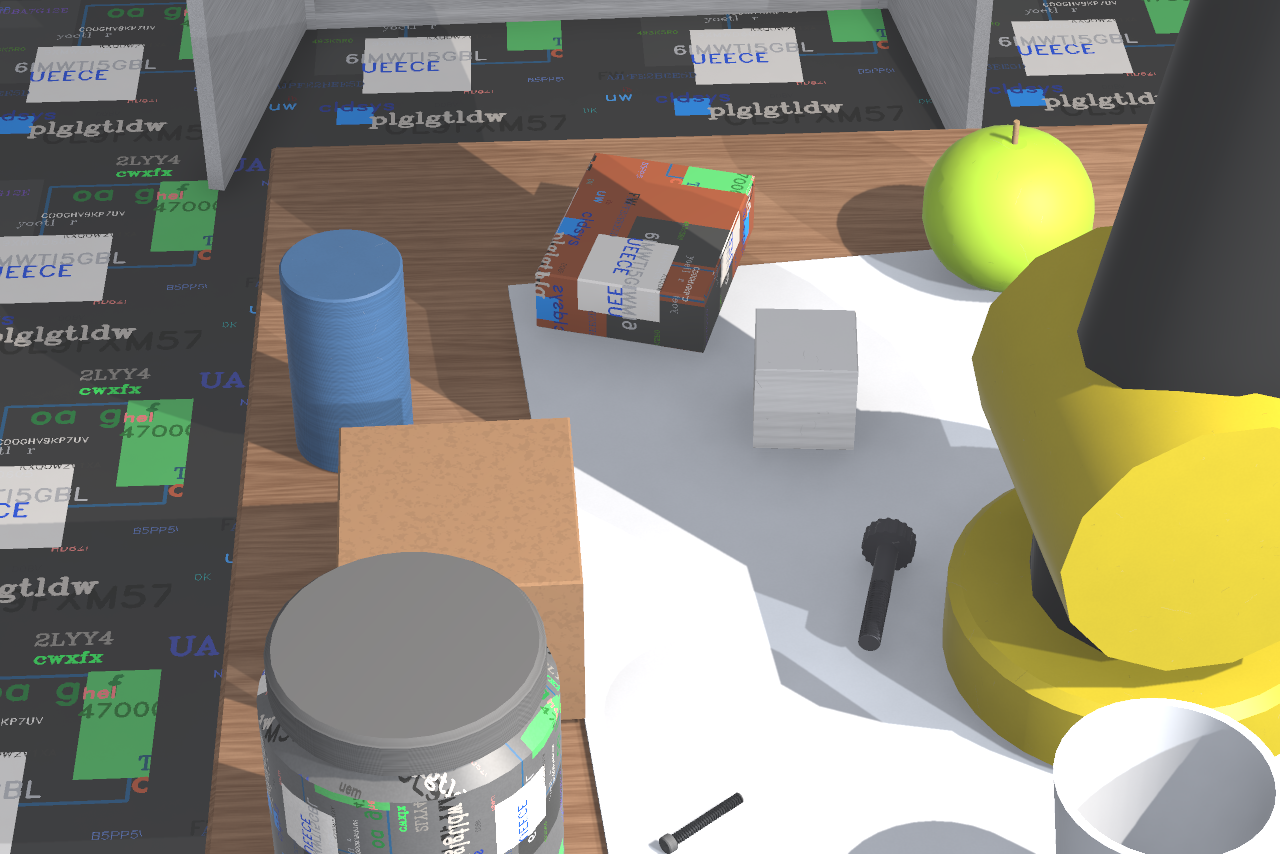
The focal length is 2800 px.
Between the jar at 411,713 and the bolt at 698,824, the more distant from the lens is the bolt.
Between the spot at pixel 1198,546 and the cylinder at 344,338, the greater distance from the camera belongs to the cylinder at 344,338.
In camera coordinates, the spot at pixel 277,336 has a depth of 1128 millimetres.
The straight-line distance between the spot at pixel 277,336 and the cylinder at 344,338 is 115 millimetres.
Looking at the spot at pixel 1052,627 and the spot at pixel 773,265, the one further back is the spot at pixel 773,265.
